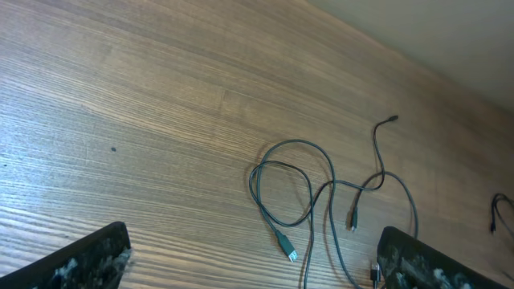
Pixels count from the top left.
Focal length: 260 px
fingers to the USB plug at (286, 246) how far
Reply in plain English. Answer: Something like 29.1cm.
